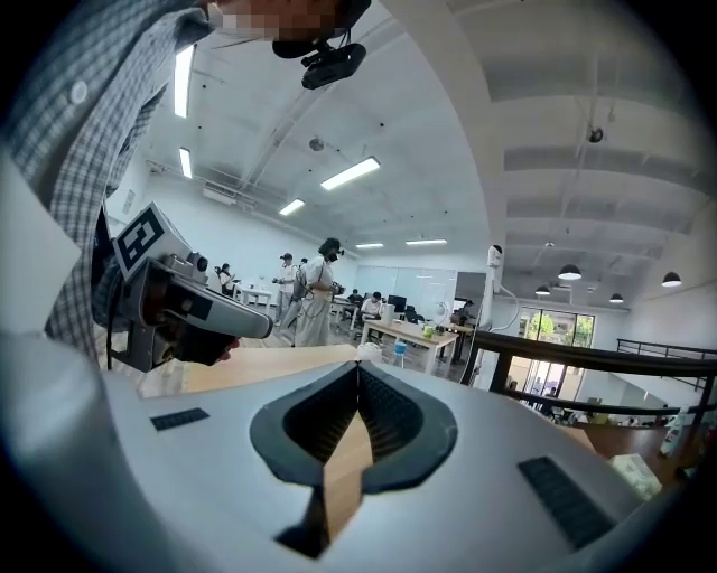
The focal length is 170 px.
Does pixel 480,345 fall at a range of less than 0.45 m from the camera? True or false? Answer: false
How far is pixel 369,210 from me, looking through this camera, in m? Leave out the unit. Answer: 5.05
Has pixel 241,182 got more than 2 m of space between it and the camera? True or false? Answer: true
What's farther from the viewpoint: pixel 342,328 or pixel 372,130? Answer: pixel 342,328
